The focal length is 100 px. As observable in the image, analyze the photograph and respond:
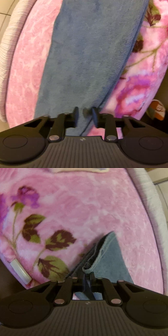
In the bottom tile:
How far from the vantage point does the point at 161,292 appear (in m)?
0.94

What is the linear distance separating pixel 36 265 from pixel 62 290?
96mm

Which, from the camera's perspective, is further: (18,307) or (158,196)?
(158,196)

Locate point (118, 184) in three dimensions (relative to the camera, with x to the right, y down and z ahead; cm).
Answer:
(16.6, -33.5, 37.6)

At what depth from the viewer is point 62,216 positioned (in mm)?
183

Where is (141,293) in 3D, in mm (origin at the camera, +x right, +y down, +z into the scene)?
(45, 33, 62)

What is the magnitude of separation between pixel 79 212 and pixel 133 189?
0.60 meters

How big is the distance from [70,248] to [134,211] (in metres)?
0.47

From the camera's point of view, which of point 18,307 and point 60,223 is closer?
point 18,307

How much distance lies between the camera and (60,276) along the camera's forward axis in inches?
6.80

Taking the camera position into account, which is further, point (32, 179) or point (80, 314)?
point (32, 179)

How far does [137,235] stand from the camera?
44.0cm

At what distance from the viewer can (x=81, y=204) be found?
218mm

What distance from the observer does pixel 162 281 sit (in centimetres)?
95.8

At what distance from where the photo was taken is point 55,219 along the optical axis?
17.4cm

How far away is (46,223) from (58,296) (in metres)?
0.14

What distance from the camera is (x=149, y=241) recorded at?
1.889 feet

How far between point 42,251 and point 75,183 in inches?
7.69

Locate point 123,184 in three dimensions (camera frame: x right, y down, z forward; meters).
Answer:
(0.227, -0.393, 0.426)

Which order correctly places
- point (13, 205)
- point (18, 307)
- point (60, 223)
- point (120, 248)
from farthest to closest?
1. point (120, 248)
2. point (60, 223)
3. point (13, 205)
4. point (18, 307)

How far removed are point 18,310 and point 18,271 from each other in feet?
0.37

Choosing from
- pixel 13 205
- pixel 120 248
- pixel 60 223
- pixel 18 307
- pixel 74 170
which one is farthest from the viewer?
pixel 120 248

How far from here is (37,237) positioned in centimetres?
15.1
